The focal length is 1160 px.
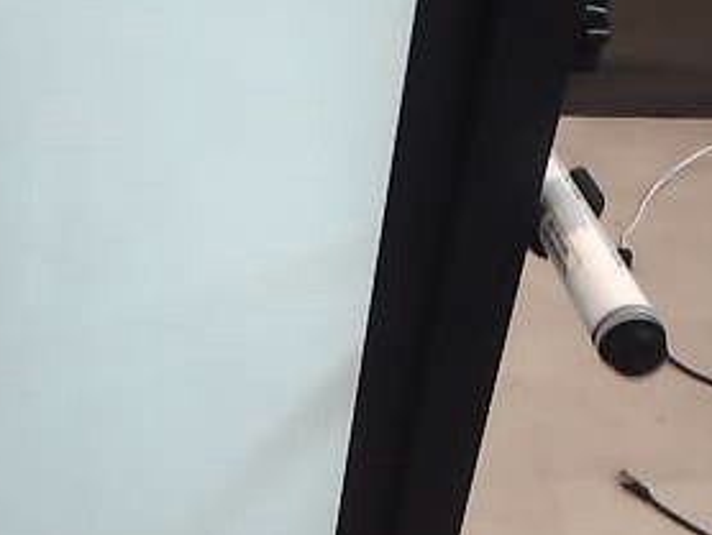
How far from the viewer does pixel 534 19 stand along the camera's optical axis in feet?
0.873

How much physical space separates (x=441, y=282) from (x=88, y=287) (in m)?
0.094

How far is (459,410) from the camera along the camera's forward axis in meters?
0.336

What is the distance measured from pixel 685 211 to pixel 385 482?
1655 millimetres

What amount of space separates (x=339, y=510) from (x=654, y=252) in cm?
152.3

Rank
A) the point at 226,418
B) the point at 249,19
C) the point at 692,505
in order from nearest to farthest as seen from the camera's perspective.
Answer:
the point at 249,19
the point at 226,418
the point at 692,505

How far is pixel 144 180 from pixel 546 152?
0.100 metres

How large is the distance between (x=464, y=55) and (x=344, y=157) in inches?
1.63

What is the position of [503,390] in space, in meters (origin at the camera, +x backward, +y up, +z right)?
(-1.519, -0.157, 0.188)

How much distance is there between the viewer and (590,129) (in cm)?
212.5

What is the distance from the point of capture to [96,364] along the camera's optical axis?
323 millimetres

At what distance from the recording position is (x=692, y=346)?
1.637 m

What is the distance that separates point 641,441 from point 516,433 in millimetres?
154

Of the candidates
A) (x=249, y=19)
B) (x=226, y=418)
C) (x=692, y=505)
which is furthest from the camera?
(x=692, y=505)

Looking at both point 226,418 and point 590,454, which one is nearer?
point 226,418

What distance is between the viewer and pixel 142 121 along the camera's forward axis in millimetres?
282

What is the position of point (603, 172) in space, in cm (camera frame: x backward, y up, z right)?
(-199.9, 16.0, 41.4)

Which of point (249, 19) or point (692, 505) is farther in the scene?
point (692, 505)

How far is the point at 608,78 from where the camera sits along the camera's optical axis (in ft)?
6.844

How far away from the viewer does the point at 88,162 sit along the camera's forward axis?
0.286 m

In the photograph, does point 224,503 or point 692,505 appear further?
point 692,505

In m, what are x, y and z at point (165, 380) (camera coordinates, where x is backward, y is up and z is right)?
(-0.330, -0.032, -0.054)

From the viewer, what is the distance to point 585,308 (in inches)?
10.69
